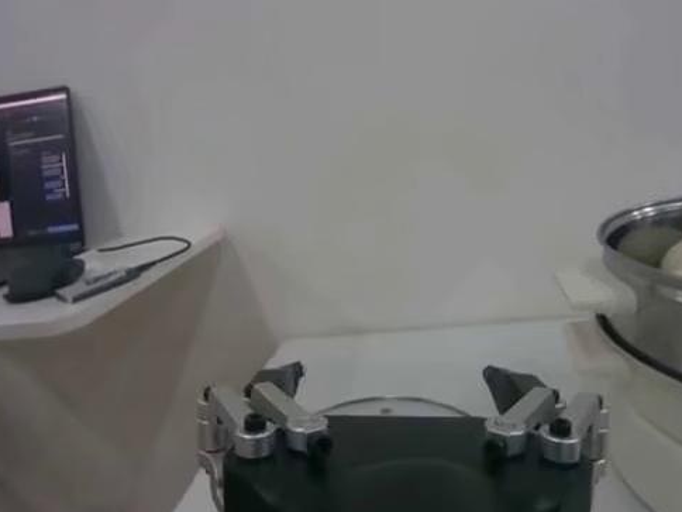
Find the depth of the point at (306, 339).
Roughly 0.80 meters
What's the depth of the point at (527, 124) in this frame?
Roughly 0.66 meters
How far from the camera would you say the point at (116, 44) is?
Roughly 0.76 meters
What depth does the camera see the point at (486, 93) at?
Roughly 0.66 meters
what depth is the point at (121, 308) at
Roughly 0.87 meters
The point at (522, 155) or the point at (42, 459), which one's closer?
The point at (522, 155)
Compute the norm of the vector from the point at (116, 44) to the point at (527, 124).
Roughly 0.65 meters
